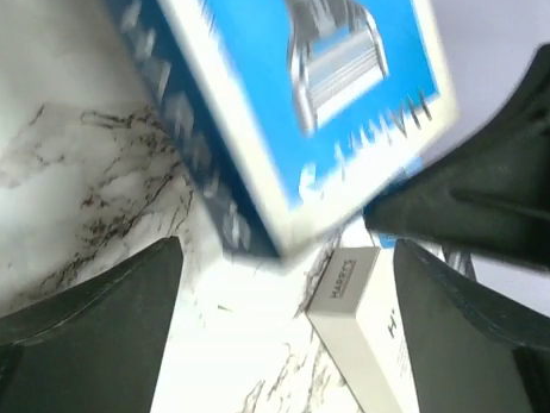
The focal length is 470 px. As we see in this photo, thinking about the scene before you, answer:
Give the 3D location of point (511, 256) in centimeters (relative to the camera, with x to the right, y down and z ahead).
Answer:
(9.9, 2.1, 18.9)

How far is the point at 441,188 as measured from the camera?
18.8 cm

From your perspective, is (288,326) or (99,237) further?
(288,326)

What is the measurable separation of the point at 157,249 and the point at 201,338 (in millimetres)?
87

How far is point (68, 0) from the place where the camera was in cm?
16.4

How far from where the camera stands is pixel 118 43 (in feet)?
0.59

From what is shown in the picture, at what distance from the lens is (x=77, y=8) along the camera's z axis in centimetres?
16.7

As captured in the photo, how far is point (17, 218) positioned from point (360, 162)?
0.11 metres

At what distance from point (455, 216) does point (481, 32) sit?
0.30m

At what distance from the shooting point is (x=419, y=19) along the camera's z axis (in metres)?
0.17

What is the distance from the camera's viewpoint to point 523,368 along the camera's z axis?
0.06 m

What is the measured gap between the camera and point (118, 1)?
0.410 feet

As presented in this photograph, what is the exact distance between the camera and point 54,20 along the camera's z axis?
15.9 cm

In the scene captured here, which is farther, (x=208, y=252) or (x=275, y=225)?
(x=208, y=252)

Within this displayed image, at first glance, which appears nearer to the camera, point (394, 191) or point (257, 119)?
point (257, 119)

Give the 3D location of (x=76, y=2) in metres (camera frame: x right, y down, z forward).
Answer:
(-0.070, -0.072, 0.167)

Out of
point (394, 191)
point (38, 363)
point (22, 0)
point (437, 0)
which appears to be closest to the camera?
point (38, 363)

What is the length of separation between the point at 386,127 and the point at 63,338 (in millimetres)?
126

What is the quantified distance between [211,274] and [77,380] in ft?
0.42

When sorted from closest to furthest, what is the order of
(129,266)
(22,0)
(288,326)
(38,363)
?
(38,363)
(129,266)
(22,0)
(288,326)

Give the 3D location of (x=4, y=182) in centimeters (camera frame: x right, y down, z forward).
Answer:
(-8.1, -0.7, 14.5)

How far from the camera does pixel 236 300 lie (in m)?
0.23

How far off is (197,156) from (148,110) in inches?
2.40
